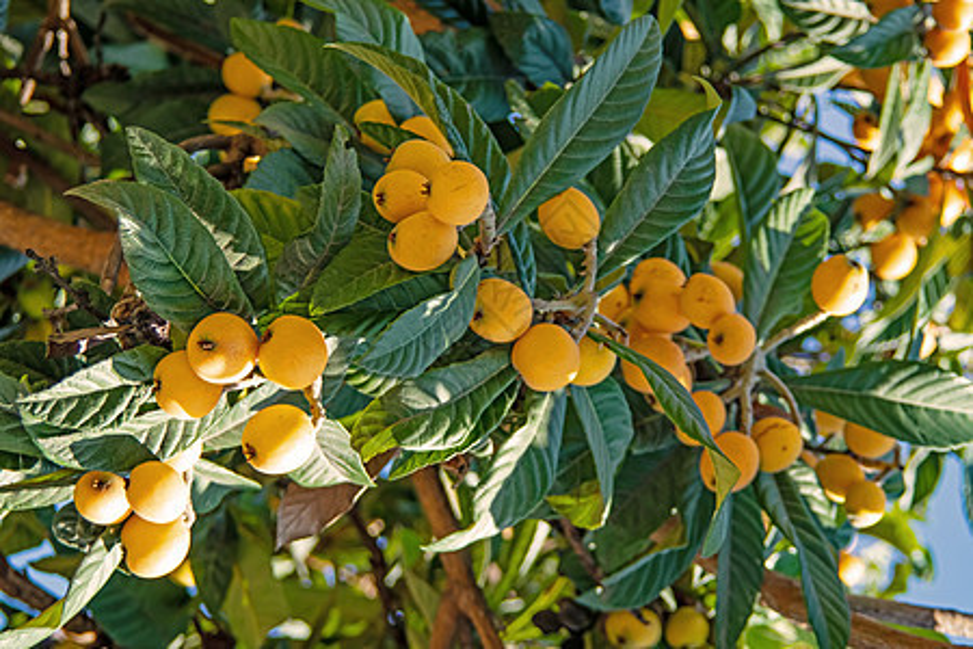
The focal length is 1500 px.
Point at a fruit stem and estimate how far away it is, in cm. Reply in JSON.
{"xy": [794, 329], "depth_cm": 86.7}
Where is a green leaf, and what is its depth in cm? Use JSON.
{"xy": [587, 122], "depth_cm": 72.1}
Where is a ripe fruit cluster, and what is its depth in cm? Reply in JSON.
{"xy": [141, 513], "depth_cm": 70.1}
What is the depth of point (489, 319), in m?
0.714
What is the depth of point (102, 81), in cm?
110.5
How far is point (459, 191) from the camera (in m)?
0.658
